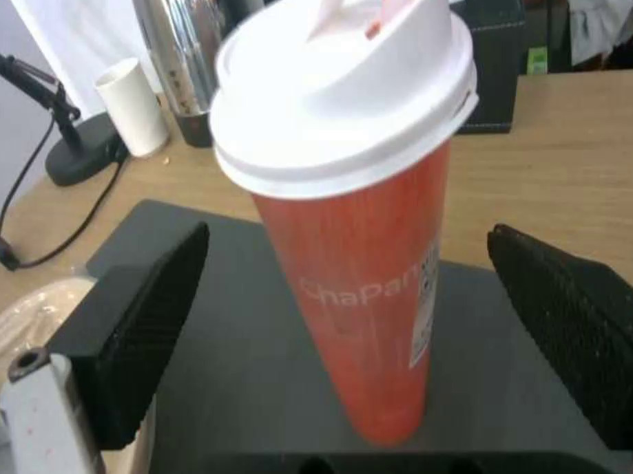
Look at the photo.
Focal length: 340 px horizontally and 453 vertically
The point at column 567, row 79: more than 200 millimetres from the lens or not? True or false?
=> true
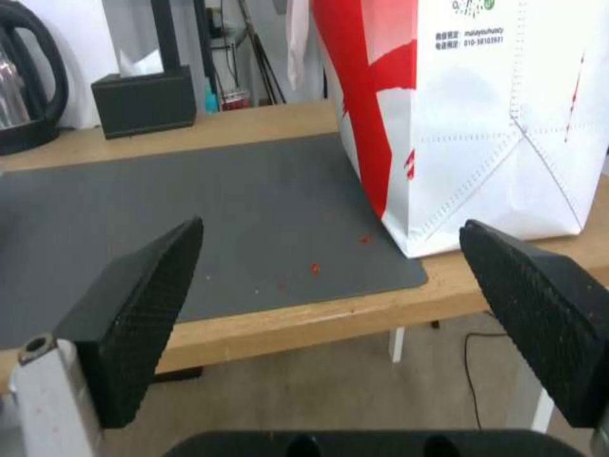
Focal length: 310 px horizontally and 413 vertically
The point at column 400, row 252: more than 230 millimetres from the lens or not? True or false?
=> true
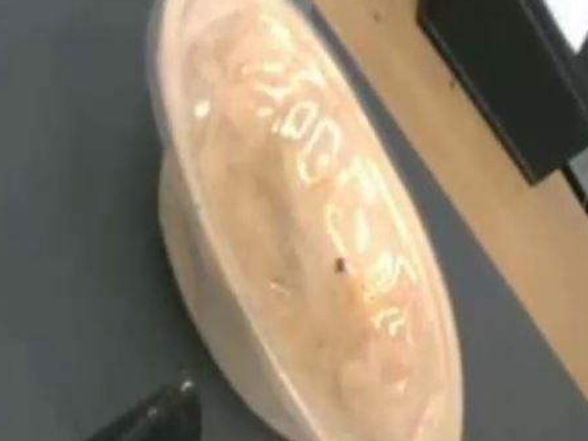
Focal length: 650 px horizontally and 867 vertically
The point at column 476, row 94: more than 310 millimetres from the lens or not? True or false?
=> true
